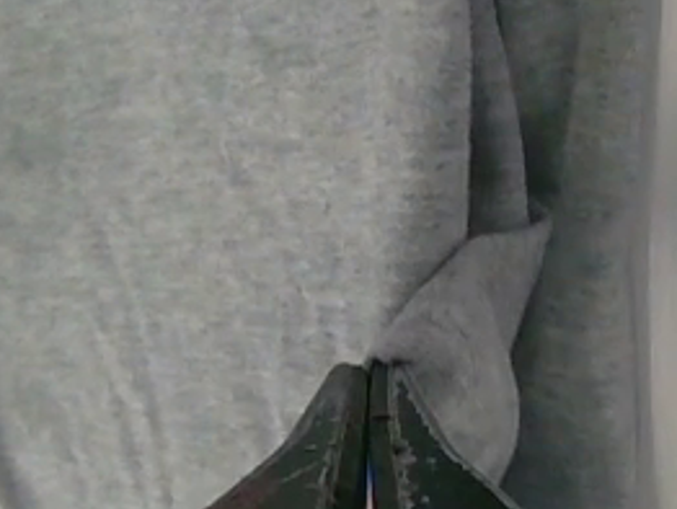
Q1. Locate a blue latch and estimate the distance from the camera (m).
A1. No blue latch in view, so I can't say.

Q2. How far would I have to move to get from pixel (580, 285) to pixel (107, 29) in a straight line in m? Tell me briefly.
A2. 0.110 meters or so.

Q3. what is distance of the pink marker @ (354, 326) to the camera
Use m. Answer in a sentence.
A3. I can't find the pink marker in this picture.

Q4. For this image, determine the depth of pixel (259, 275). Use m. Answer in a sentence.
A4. Its depth is about 0.204 meters.

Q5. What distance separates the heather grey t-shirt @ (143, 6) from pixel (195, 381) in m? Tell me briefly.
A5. Close to 0.083 meters.

